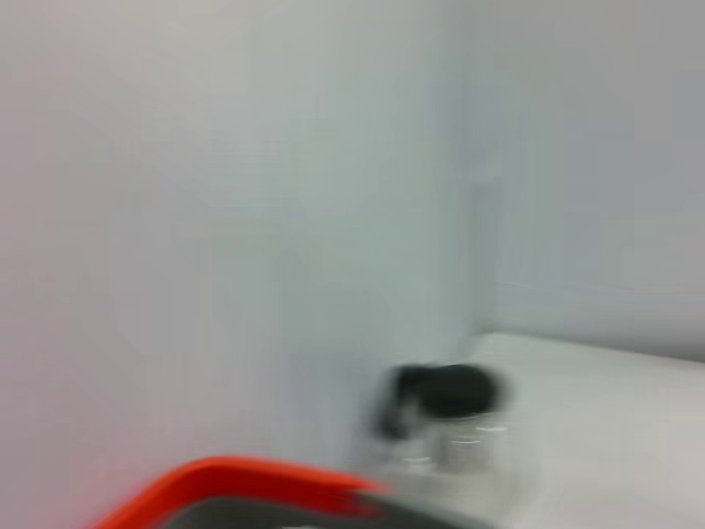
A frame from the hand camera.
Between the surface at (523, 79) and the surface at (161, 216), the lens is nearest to the surface at (161, 216).
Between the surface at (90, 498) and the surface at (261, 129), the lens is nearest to the surface at (90, 498).
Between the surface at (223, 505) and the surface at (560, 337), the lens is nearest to the surface at (223, 505).
